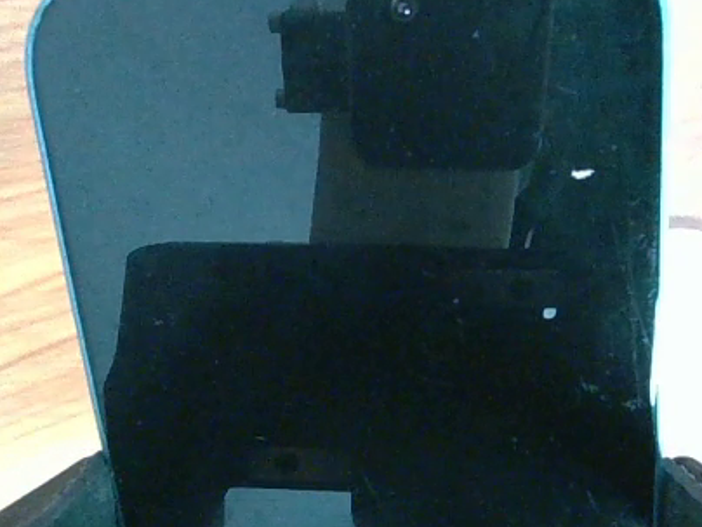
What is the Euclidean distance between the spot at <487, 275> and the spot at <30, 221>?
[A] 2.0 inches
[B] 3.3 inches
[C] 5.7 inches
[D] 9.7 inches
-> C
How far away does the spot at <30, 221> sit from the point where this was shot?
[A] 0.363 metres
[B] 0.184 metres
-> B
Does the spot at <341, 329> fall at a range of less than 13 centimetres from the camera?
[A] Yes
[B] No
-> A
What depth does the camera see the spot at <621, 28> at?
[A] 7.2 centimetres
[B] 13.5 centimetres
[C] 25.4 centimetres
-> A
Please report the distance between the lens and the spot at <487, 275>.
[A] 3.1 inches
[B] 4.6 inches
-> A
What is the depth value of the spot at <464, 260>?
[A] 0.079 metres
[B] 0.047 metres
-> A
